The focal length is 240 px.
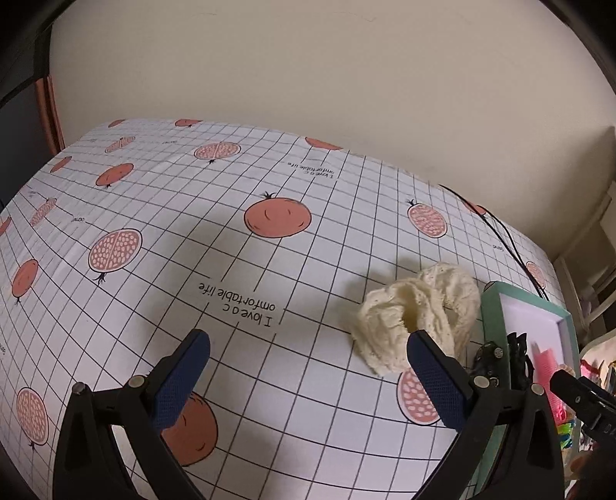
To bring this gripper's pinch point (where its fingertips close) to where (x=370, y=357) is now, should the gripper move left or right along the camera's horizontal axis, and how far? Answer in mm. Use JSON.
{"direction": "right", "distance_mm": 45}

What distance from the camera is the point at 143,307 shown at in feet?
0.528

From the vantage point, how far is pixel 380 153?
0.388m

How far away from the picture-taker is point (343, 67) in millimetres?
290

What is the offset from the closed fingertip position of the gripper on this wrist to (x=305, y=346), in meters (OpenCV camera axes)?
(-0.001, 0.025, 0.037)

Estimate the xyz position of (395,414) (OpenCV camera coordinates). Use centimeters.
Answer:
(6.5, 11.1, 14.2)

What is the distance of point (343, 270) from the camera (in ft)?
0.705

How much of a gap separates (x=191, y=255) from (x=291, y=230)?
0.100m

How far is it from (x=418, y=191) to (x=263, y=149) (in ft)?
0.819

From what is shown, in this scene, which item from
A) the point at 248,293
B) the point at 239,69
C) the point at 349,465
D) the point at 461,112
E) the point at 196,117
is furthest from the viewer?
the point at 196,117

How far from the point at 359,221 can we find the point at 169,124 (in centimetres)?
45.3

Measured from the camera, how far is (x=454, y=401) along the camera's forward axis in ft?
0.201

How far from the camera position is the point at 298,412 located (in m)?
0.137

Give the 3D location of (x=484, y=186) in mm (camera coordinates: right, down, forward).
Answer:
(349, -155, 353)

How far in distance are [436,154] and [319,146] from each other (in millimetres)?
216

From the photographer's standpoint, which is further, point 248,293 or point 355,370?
point 248,293

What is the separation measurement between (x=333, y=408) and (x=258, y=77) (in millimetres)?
504

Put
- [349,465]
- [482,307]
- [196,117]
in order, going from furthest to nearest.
[196,117] > [482,307] > [349,465]

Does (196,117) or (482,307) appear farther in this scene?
(196,117)

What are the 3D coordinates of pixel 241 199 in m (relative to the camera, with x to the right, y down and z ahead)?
(-0.074, -0.074, 0.254)

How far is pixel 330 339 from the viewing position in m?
0.174

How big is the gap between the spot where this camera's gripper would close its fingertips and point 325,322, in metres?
0.054

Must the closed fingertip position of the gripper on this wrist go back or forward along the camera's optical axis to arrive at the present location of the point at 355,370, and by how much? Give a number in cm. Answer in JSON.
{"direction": "forward", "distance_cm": 3.0}

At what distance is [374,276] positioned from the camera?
21.6cm

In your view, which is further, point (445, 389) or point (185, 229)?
point (185, 229)

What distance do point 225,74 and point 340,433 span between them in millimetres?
569

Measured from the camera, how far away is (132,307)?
0.520 ft
